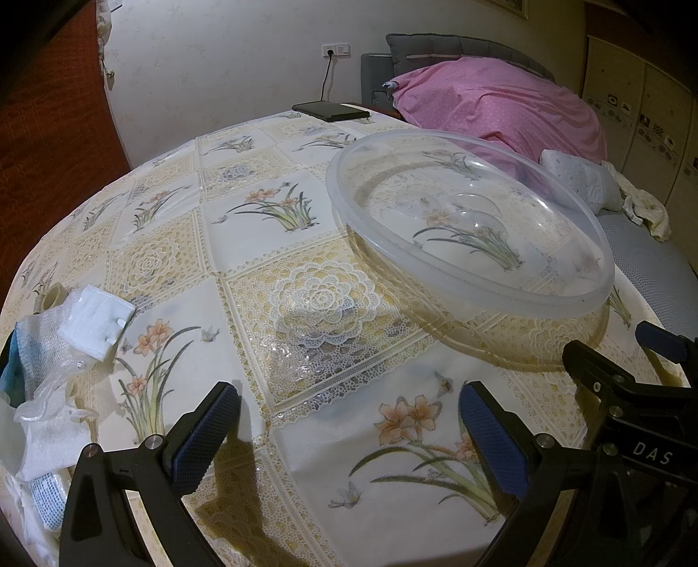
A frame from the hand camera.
Input: How far does the camera sit from pixel <227, 134>? Answer in meters. Answer in JSON.
Output: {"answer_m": 0.337}
Input: how far pixel <363, 206> from pixel <183, 418>
Answer in meters. Answer in JSON.
Output: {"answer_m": 0.179}
Input: Compute the depth difference, pixel <547, 377> minus pixel <285, 524>. Answer in meters. Answer in JSON.
Output: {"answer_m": 0.033}
Input: Could you estimate how far pixel <183, 418> is from the camera? Answer in meters. Answer in JSON.
Output: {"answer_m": 0.075}
